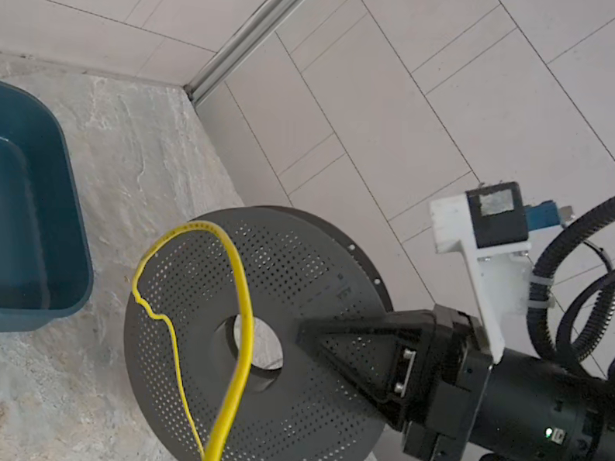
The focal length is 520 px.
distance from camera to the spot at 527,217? About 33.6 centimetres.
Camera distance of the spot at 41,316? About 38.7 centimetres.
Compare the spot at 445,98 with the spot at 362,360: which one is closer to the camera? The spot at 362,360.
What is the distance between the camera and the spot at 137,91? About 79.2 centimetres.
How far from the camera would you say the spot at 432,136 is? About 84.9 centimetres.
